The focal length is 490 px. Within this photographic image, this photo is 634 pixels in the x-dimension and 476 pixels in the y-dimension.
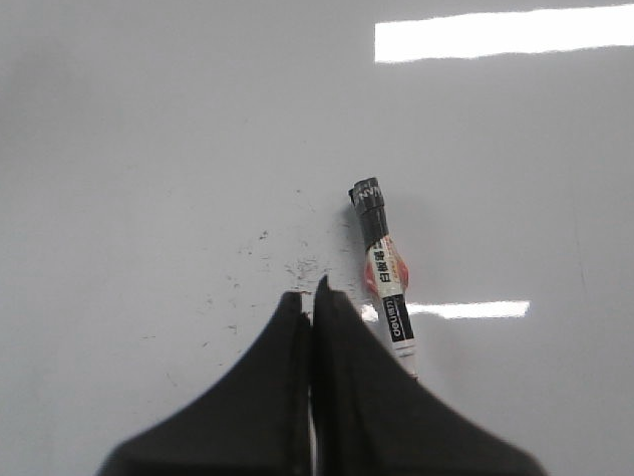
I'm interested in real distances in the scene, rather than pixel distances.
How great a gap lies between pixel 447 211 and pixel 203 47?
0.749 feet

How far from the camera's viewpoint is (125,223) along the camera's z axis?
358 millimetres

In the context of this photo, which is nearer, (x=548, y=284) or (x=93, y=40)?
(x=548, y=284)

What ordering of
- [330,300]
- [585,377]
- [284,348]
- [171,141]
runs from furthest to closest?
[171,141] > [585,377] > [330,300] > [284,348]

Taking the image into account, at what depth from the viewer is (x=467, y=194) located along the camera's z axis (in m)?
0.354

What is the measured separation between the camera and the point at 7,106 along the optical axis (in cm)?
38.3

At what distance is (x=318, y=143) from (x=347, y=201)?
0.050 meters

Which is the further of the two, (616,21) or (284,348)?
(616,21)

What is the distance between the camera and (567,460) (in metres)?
0.313

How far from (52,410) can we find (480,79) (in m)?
0.378

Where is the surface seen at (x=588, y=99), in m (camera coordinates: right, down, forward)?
(0.200, -0.102, 0.365)

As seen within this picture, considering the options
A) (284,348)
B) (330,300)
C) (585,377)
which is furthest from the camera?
(585,377)

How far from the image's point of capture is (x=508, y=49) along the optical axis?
1.233ft

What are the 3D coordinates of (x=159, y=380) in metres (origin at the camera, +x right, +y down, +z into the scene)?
(-0.104, 0.093, 0.333)

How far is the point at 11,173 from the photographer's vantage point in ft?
1.217

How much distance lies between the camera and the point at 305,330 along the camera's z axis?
0.312 ft

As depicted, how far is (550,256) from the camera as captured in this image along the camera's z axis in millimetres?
342

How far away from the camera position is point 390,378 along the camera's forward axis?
77 millimetres

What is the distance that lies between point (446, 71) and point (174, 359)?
287 mm

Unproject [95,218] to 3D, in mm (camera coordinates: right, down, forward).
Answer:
(-160, -14, 360)

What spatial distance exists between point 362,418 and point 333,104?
33.2 centimetres

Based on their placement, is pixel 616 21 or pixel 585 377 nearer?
pixel 585 377

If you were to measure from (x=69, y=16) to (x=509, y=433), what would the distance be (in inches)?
17.66
